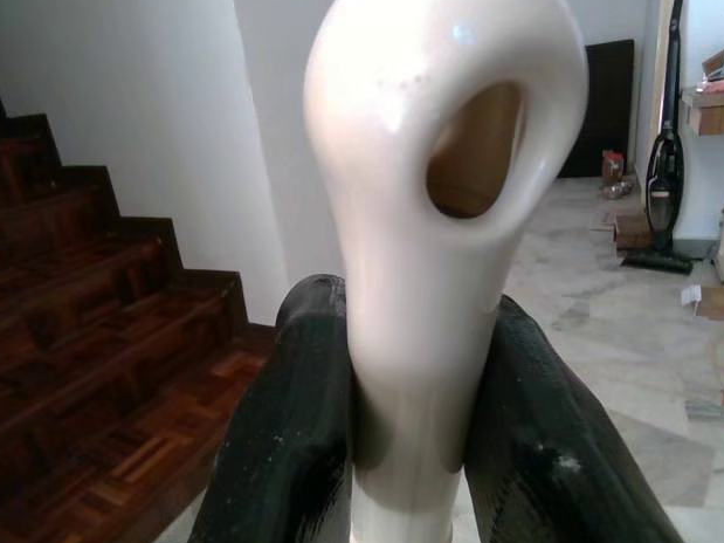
**What's the straight distance from the surface at x=391, y=306 over to the surface at x=392, y=519? (in metres)**
about 0.048 m

**From the camera, how far is the surface at x=392, y=519? (in metres)**
about 0.086 m

**Please report the distance between the lens and the surface at x=75, y=528. (in metres)**
about 0.839 m

**Report the depth value at the surface at x=371, y=365. (in metres)**
about 0.065 m

**Depth estimate for the surface at x=456, y=467, please. (in metres)**
about 0.082 m

